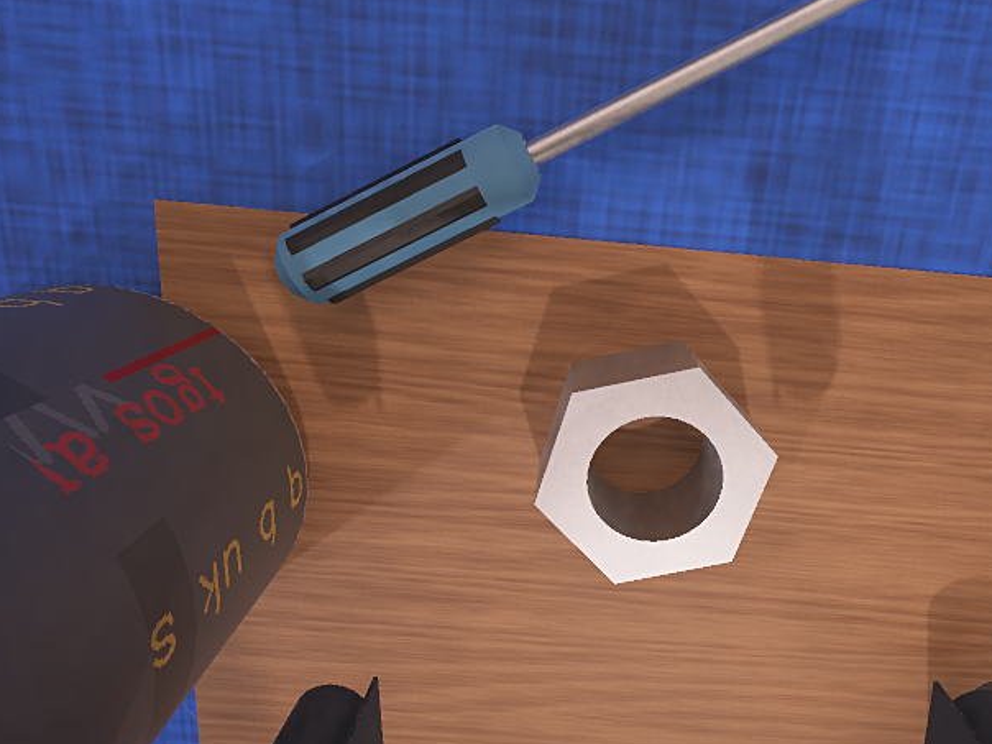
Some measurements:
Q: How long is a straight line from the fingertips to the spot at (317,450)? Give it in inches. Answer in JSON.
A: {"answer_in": 3.4}
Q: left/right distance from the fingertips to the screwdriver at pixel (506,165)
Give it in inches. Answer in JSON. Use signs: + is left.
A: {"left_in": 0.9}
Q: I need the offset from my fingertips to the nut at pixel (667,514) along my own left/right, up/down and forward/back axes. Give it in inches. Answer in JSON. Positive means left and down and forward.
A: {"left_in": -0.3, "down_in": -0.5, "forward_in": 1.7}
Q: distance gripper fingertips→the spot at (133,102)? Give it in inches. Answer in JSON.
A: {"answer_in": 5.4}
